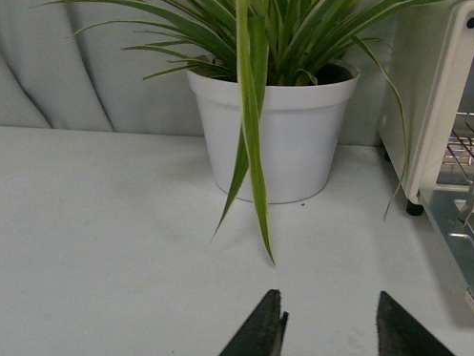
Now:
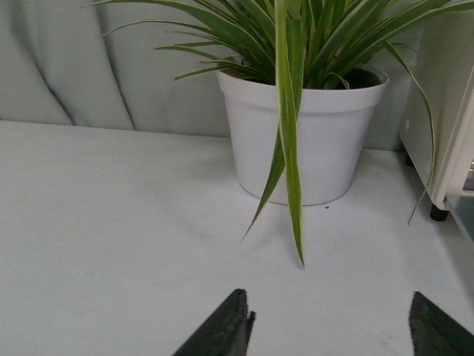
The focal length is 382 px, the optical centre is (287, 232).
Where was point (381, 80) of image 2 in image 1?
[352, 75]
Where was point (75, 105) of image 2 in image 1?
[51, 107]
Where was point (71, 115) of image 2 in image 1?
[47, 117]
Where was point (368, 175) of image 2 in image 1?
[346, 171]
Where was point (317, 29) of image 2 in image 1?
[284, 25]
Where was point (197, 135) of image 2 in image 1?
[176, 135]
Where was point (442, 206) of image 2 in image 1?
[415, 200]
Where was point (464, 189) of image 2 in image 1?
[438, 183]
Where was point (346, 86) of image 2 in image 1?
[314, 82]
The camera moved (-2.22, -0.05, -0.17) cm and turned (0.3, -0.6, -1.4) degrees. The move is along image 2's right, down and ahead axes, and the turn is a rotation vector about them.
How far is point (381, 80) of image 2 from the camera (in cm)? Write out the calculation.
In image 1: (352, 75)
Lens distortion: small
Corrected for the turn = (352, 75) rotated by (-0.3, 0.6, 1.4) degrees = (360, 79)
Disparity in x = 360 − 381 = -21 px
Pixels from centre = 360 − 287 = 73 px
Depth = (focal length × move right − pixels from centre × move ahead) ÷ disparity = (382 × (-2.22) − 73 × (-0.17)) ÷ (-21) = (-848.04 − (-12.41)) ÷ (-21) = -835.63 ÷ (-21) = 39.8 cm
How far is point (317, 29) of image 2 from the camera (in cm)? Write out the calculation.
In image 1: (284, 25)
Lens distortion: small
Corrected for the turn = (284, 25) rotated by (-0.3, 0.6, 1.4) degrees = (293, 28)
Disparity in x = 293 − 317 = -24 px
Pixels from centre = 293 − 287 = 6 px
Depth = (focal length × move right − pixels from centre × move ahead) ÷ disparity = (382 × (-2.22) − 6 × (-0.17)) ÷ (-24) = (-848.04 − (-1.02)) ÷ (-24) = -847.02 ÷ (-24) = 35.3 cm
